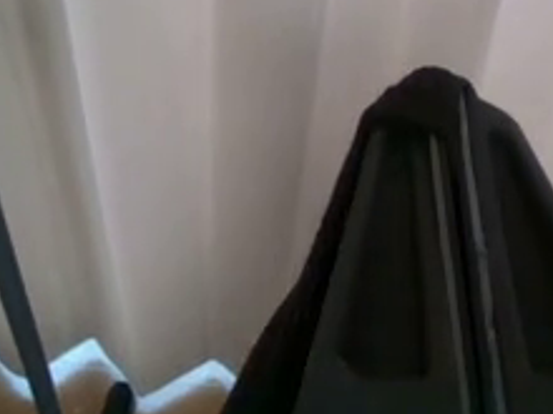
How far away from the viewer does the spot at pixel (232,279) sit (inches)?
About 44 inches
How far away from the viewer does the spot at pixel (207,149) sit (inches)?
About 38 inches
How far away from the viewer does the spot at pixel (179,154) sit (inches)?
About 37 inches
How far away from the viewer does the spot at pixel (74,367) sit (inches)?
About 52 inches
